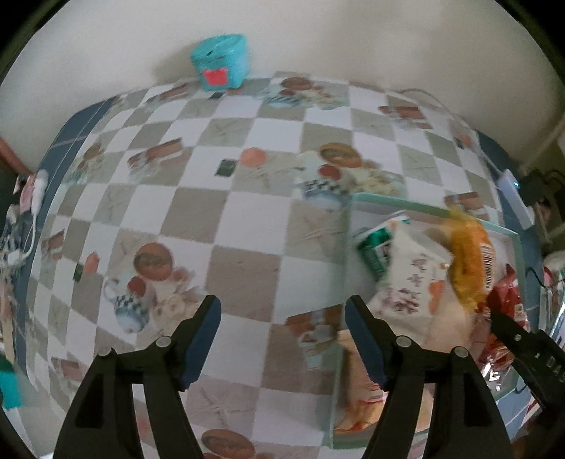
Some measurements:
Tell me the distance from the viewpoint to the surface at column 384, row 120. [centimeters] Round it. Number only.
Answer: 26
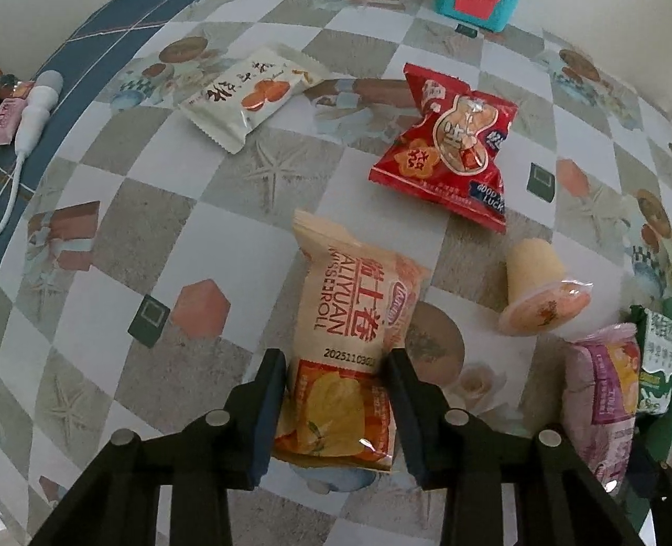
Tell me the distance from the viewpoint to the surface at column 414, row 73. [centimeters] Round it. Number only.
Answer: 15
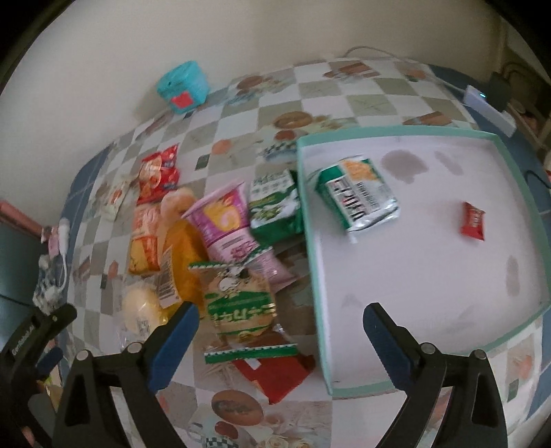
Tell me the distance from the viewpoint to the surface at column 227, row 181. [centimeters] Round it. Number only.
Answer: 24
